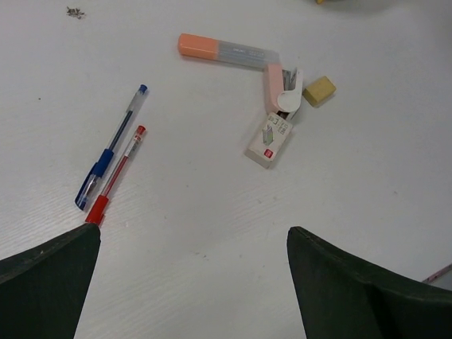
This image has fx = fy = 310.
[request] A lid slides in horizontally and hides the white eraser at pixel x=272, y=134 only after hiding the blue pen at pixel x=99, y=169. From which side of the image does it enter: right or left?
[reply] left
[request] Which would a vertical shutter slit moving right-to-left across the frame expose first, the blue pen at pixel x=99, y=169 or the white eraser at pixel x=272, y=134?
[reply] the white eraser
[request] Facing the camera, which way do I nudge the tan block at pixel x=316, y=93 so it gets nearer the red pen at pixel x=95, y=216, my right or left?
[reply] right
[request] Treating the picture as a map oriented with south at the top, which is further south: the red pen at pixel x=95, y=216 or the tan block at pixel x=316, y=93?
[reply] the tan block
[request] With 12 o'clock as straight ahead, which is closer to the direction of the red pen at pixel x=95, y=216 for a viewer in front of the camera looking back at it: 3 o'clock or 9 o'clock?
[reply] 3 o'clock
